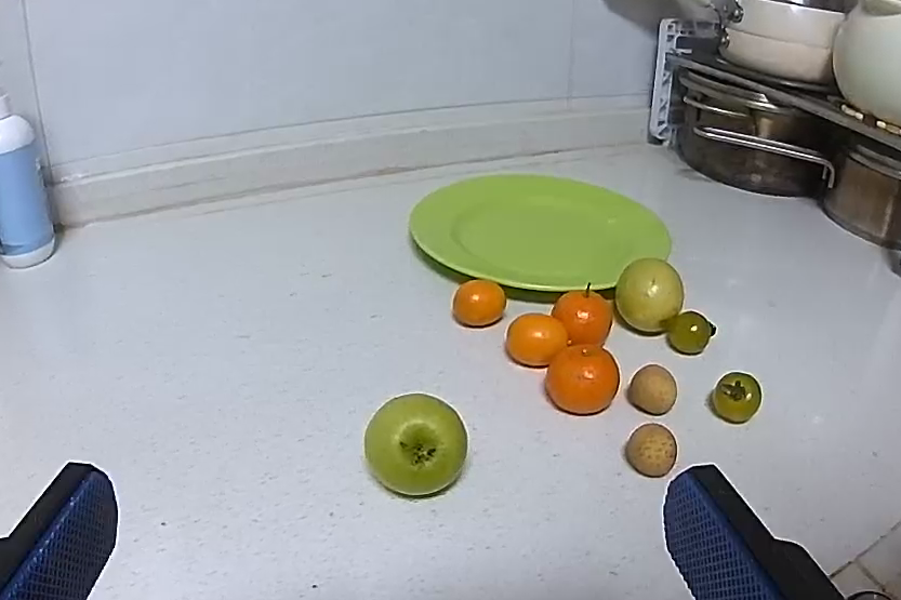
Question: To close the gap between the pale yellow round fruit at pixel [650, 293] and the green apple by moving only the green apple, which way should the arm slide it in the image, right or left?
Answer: right

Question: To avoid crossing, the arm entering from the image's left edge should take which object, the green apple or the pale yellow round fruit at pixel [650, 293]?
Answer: the green apple

